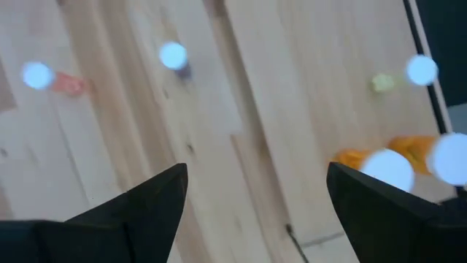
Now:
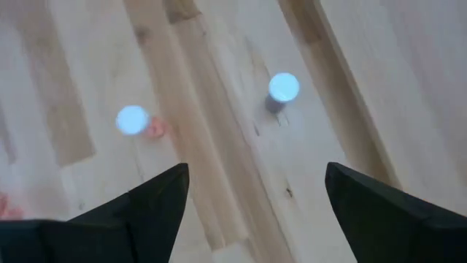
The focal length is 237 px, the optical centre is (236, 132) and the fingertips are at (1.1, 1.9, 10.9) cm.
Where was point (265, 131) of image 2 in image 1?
[174, 95]
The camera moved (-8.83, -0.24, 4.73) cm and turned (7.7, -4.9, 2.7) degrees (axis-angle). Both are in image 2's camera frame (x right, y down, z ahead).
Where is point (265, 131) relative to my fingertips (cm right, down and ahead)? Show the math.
In image 1: (174, 95)
Lens distortion: small
Corrected for the turn = (174, 95) rotated by (-7.7, 4.9, -2.7) degrees = (195, 130)
Parallax in x = 195 - 265 = -70 px
Pixels from centre = 195 - 236 = -41 px
Depth = (focal length × move right - pixels from centre × move ahead) / parallax = (237 × (-8.83) - (-41) × 4.73) / (-70) = (-2092.71 - (-193.93)) / (-70) = -1898.78 / (-70) = 27.1 cm
Right of the camera = (x - centre x) × depth / focal length = (265 - 236) × 27.1 / 237 = 3.3 cm
Down from the camera = (y - centre y) × depth / focal length = (131 - 132) × 27.1 / 237 = -0.1 cm
From the fingertips = (right, down, depth) - fingertips = (3.3, -0.1, 27.1) - (1.1, 1.9, 10.9) = (2.2, -2.0, 16.2) cm
Is that point where the fingertips would close? no
